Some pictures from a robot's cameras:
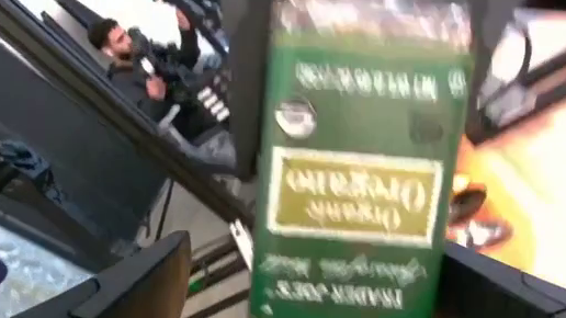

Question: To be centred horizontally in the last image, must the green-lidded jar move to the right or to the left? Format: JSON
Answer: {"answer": "left"}

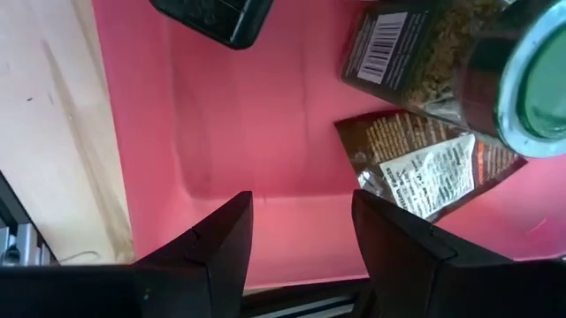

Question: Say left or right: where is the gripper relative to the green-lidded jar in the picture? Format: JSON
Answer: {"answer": "left"}

